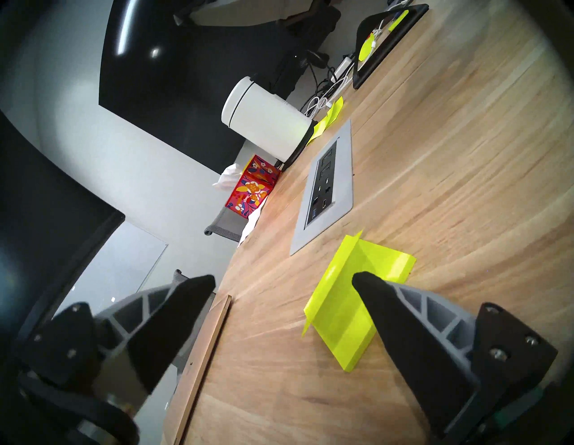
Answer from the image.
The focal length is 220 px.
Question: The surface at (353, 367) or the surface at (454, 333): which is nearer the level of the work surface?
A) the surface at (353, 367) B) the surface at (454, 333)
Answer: A) the surface at (353, 367)

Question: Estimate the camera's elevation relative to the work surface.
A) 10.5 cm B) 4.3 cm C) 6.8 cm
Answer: A) 10.5 cm

